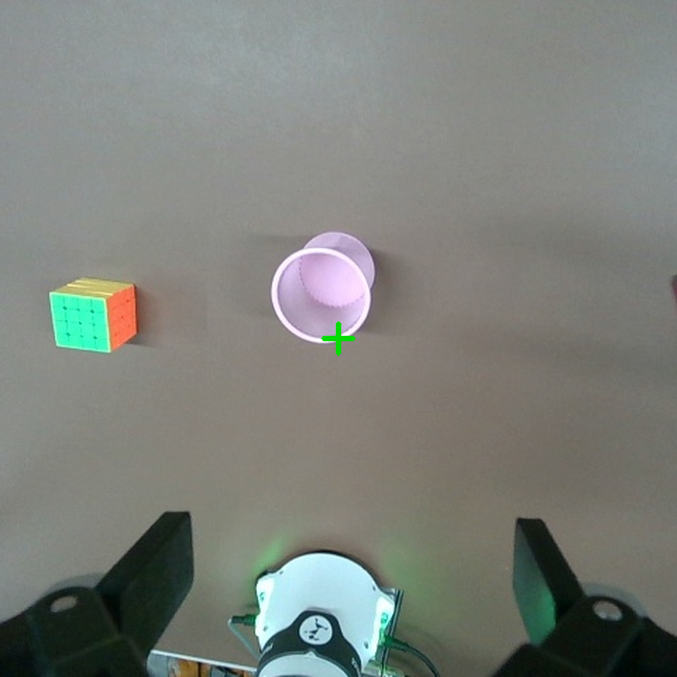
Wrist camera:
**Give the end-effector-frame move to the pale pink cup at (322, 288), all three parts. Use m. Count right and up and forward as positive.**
-0.060, +0.085, +0.431

